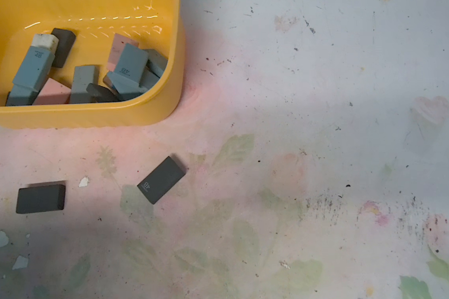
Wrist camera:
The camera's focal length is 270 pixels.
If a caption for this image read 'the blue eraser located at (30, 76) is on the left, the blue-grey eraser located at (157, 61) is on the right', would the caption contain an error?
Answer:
No
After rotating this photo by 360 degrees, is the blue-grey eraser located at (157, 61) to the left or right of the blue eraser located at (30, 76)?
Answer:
Right
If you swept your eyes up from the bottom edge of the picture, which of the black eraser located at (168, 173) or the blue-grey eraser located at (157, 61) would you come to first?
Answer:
The black eraser
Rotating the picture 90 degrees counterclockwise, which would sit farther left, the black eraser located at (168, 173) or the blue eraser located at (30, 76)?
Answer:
The blue eraser
